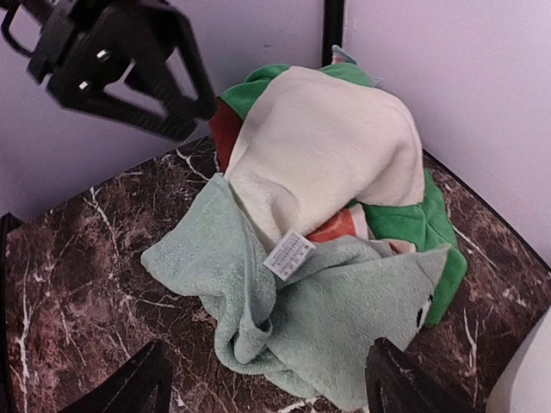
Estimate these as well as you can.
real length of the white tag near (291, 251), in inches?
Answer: About 1.3 in.
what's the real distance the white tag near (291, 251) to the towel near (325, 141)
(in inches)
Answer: About 4.3 in.
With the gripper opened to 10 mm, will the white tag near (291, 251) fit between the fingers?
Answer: No.
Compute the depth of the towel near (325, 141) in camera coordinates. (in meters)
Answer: About 0.255 m.
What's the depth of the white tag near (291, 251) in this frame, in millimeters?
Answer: About 202 mm.
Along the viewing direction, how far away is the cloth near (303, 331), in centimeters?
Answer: About 21.4 cm.
